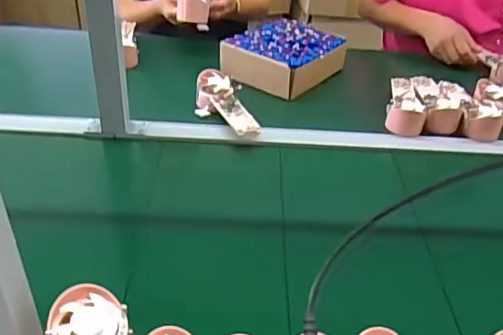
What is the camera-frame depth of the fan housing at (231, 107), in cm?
89.7
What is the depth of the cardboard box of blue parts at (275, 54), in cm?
104.5
